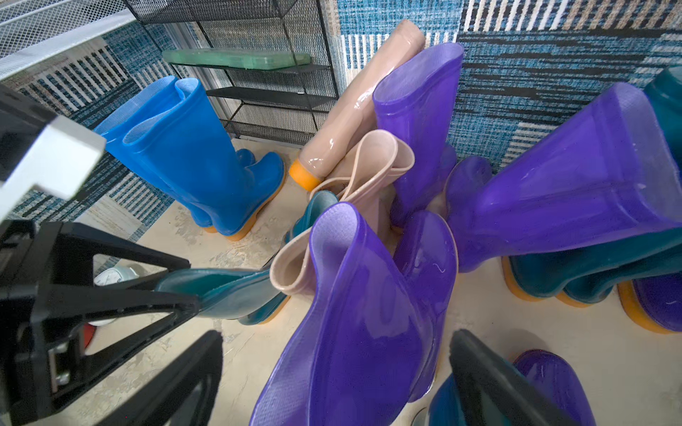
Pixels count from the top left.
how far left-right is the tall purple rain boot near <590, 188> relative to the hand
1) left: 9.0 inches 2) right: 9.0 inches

2

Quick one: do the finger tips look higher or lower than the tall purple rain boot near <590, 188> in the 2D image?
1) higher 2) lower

2

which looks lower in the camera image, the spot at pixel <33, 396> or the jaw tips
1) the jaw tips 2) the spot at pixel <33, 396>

2

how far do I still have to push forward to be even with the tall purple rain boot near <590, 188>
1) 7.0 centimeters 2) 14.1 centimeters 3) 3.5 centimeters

2

